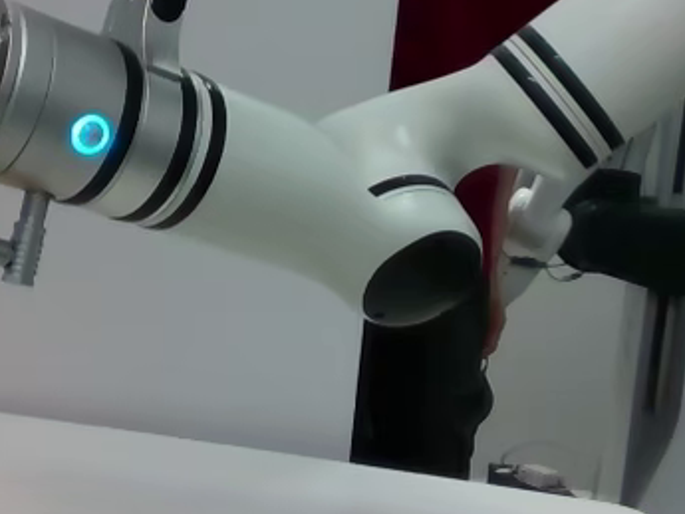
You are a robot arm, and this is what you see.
Is the spot at pixel column 652, row 131 more distant from the camera than 100 centimetres? Reply YES or NO. -> YES
Estimate how far from the lens the spot at pixel column 638, row 292 is. Reply in plain English. -> Roughly 211 centimetres from the viewpoint.
quick q: the spot at pixel column 14, row 445 farther from cam than the spot at pixel column 676, row 477? Reply YES or NO. -> NO
What distance separates the spot at pixel column 614, row 425 from the camera? Reply in plain English. -> Its depth is about 218 centimetres.
distance from camera to the spot at pixel column 137, row 74? Reply in plain English. -> Somewhere near 50 centimetres.
